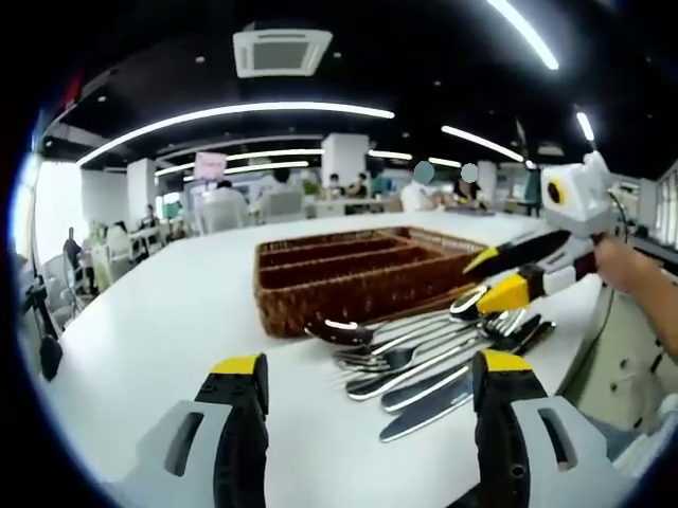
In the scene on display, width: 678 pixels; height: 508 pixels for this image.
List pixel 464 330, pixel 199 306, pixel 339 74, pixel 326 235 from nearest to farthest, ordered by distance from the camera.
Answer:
pixel 464 330 < pixel 199 306 < pixel 326 235 < pixel 339 74

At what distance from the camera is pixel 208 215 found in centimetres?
172.7

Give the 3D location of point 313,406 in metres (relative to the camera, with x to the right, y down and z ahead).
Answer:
(-0.032, 0.100, 0.129)

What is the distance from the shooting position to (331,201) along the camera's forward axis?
2.980 meters

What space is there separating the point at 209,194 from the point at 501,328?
2.353 m

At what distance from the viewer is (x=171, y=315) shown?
226mm

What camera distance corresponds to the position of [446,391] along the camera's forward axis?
0.135m

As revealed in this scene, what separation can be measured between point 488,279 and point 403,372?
24.4 centimetres

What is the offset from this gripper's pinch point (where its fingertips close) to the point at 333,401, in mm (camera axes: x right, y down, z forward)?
(-16, 48, 10)

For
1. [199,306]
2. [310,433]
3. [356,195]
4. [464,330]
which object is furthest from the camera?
[356,195]

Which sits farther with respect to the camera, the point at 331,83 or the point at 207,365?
the point at 331,83

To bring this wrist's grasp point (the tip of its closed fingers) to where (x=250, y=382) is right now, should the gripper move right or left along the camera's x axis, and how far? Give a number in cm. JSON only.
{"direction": "left", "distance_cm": 4.4}

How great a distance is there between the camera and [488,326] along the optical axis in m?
0.205

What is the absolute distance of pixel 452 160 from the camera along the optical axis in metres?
4.190

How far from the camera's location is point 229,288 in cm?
32.3

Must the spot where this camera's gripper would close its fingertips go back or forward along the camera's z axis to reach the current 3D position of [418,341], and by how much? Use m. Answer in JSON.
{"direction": "forward", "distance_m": 0.074}

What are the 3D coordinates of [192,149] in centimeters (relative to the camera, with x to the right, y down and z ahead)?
(-354.9, -236.2, 332.7)

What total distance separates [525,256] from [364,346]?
7.73 inches

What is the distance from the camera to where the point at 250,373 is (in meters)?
0.084

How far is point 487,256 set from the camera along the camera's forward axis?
0.221 metres

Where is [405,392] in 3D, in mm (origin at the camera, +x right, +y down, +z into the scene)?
(32, 94, 139)

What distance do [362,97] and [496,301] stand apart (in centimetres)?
379.8

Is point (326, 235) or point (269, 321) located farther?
point (326, 235)

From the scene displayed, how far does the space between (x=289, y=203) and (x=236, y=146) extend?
123.69 inches

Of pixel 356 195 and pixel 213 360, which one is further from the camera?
pixel 356 195

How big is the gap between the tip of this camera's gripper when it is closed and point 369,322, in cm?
11.2

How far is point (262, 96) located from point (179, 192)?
1.997 metres
